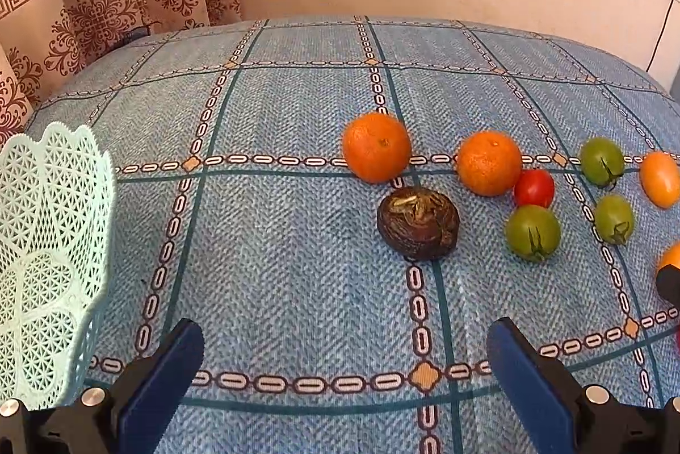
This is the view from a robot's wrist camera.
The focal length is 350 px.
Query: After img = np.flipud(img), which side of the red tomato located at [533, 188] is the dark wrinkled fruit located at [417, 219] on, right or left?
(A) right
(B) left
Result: B
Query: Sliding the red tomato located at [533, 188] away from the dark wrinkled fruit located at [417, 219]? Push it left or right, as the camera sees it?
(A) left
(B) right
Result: B
